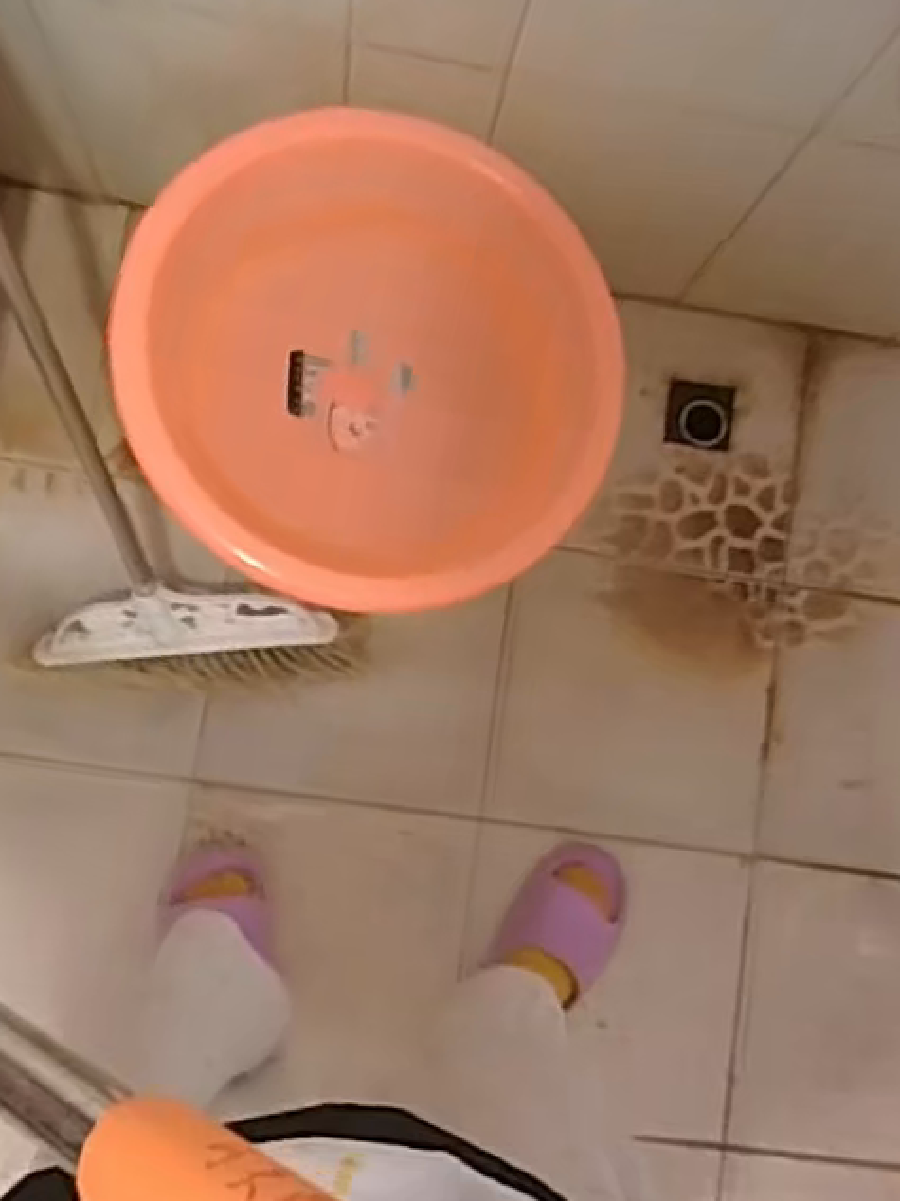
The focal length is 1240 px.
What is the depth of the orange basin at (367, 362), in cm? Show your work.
Endpoints: (107, 358), (623, 358)
Real span ≈ 37.4 cm
Span in the image = 623 − 107 = 516 px
Distance from the camera = focal length × real span ÷ span in the image = 1240 × 37.4 ÷ 516 = 89.9 cm
